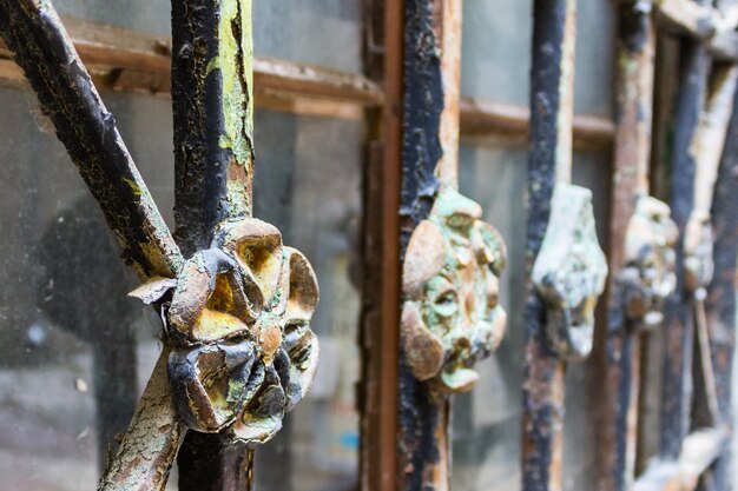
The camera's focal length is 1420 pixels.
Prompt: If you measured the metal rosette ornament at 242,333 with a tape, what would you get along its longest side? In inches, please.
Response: 3 inches

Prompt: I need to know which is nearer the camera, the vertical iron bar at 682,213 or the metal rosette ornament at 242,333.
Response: The metal rosette ornament

